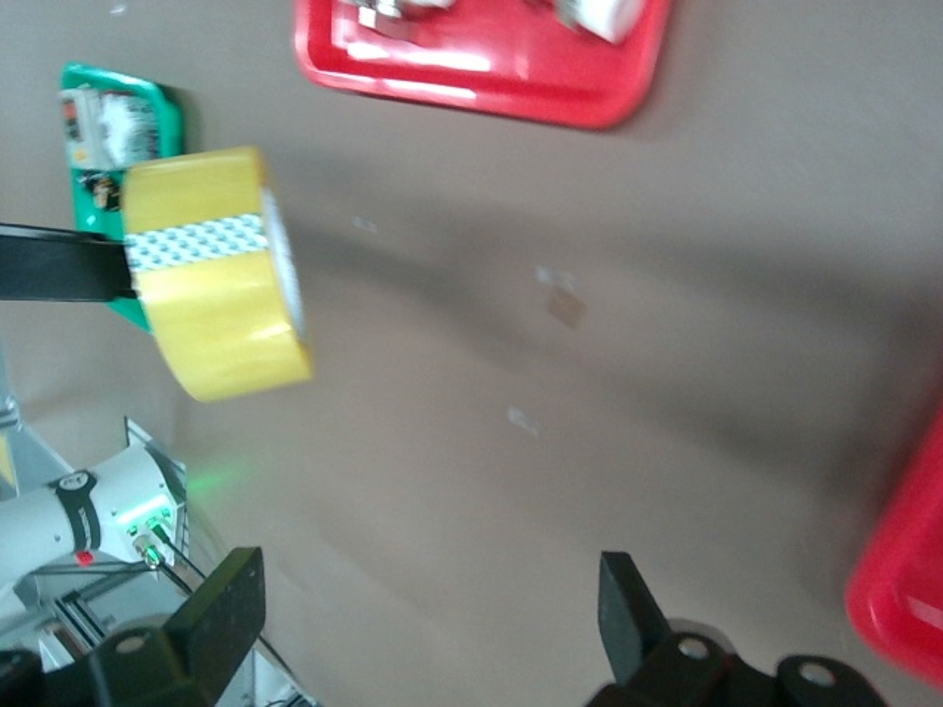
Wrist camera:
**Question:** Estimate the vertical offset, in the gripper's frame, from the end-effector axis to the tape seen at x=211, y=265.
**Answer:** Move 8.7cm up.

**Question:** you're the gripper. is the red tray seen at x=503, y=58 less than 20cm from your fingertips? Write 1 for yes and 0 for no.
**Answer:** 0

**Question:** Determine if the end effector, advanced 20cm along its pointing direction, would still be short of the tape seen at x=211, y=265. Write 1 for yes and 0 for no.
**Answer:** 0

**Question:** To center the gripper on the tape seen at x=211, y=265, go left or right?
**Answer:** From what I can see, left.

